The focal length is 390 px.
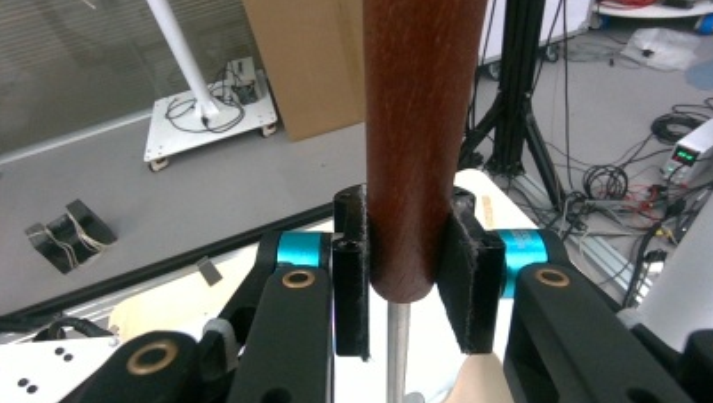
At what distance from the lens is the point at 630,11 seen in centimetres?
204.1

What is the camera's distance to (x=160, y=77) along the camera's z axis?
225.3 cm

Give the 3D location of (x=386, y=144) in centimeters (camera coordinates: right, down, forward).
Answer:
(0.6, -1.2, 7.9)

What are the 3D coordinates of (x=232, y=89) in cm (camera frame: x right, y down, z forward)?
(-66.3, -59.9, 206.7)

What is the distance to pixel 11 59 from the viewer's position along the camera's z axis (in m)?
1.991

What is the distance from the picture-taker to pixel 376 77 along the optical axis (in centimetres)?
7.3

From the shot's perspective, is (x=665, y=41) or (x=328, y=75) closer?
(x=328, y=75)

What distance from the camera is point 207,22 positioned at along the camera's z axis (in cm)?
207.3

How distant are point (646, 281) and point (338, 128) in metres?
1.365

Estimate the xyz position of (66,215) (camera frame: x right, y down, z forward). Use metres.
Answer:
(-1.114, 0.055, 1.490)

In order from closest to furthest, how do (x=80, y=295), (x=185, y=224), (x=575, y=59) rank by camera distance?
(x=80, y=295) → (x=185, y=224) → (x=575, y=59)

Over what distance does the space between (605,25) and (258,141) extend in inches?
83.28

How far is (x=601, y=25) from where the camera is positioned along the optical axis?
2249 mm

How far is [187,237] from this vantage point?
153.5cm

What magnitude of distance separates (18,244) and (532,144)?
213.2 cm

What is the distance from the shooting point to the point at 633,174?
4.582 ft

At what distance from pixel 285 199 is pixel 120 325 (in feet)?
3.546

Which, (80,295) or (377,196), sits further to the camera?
(80,295)

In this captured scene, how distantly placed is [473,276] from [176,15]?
2372 millimetres

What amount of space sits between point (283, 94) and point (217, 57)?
2.400ft

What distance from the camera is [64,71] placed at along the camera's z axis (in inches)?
82.34

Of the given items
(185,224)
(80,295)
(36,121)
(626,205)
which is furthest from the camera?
(36,121)
